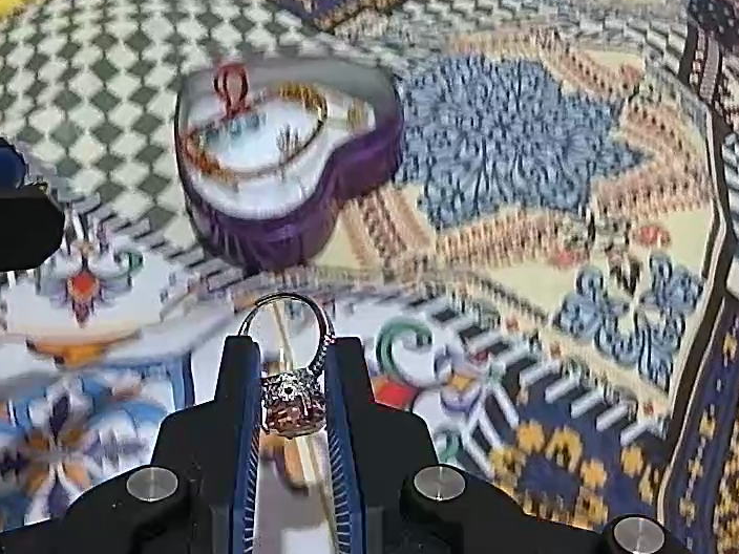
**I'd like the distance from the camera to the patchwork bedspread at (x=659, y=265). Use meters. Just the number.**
0.211

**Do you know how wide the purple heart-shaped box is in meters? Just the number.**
0.093

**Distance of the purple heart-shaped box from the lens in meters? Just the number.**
0.242

